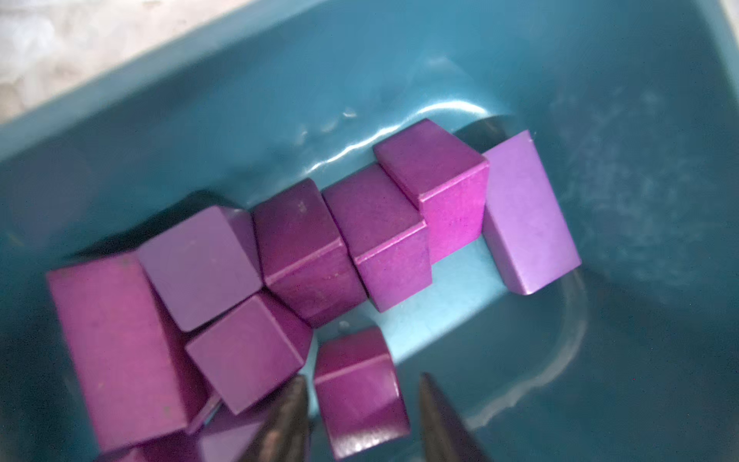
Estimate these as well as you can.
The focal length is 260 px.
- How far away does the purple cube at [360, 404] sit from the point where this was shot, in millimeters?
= 89
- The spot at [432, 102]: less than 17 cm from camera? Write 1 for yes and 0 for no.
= 1
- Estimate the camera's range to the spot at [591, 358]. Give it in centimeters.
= 10.8
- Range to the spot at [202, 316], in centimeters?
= 8.0
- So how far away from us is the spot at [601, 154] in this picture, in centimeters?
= 9.3
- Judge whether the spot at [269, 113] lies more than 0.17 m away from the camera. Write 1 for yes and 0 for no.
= 0
